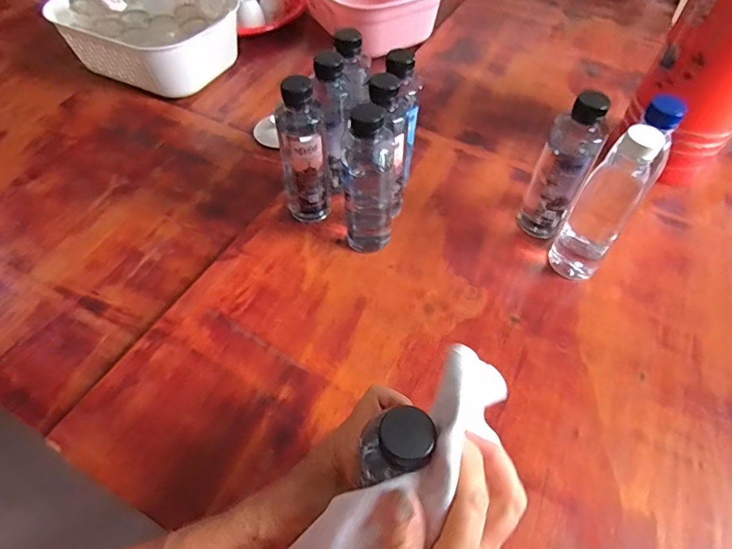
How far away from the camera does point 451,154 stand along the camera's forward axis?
2.184ft

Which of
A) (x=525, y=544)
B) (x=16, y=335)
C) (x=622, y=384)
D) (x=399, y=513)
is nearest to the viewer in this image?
(x=399, y=513)

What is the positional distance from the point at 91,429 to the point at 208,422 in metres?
0.106

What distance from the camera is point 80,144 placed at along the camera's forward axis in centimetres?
70.0

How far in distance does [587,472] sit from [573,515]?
0.042m

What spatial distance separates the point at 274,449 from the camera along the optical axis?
1.369 feet

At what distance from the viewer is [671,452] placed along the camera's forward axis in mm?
423

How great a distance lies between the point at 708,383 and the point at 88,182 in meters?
0.794

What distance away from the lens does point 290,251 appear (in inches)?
21.82

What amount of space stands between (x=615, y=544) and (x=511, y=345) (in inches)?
7.38

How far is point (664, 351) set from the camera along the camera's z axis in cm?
47.9

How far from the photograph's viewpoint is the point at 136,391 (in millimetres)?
451

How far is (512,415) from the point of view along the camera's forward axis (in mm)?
440

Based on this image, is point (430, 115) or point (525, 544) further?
point (430, 115)

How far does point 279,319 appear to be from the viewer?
49.8cm

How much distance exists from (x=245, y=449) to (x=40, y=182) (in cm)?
50.9

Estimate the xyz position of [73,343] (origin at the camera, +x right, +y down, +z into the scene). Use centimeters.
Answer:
(-31.5, 7.4, 49.8)

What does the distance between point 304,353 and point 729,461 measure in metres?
0.405

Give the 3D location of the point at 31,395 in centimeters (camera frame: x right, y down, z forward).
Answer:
(-33.3, 12.0, 46.1)

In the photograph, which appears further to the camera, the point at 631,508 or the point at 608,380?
the point at 608,380

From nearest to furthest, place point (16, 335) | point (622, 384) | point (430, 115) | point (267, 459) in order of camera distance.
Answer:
1. point (267, 459)
2. point (622, 384)
3. point (16, 335)
4. point (430, 115)

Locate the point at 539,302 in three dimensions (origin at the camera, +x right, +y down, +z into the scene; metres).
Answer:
(0.195, 0.031, 0.517)

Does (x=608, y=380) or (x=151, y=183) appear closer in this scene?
(x=608, y=380)
